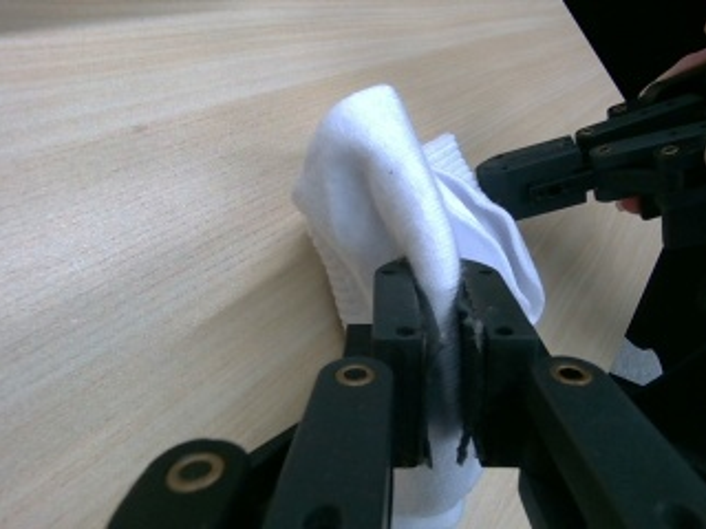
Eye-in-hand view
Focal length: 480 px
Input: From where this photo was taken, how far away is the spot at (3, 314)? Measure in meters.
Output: 0.114 meters
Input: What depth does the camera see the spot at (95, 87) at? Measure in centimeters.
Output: 14.5 centimeters
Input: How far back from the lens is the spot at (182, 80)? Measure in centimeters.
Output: 16.1 centimeters
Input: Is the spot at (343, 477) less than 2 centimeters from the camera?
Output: Nope
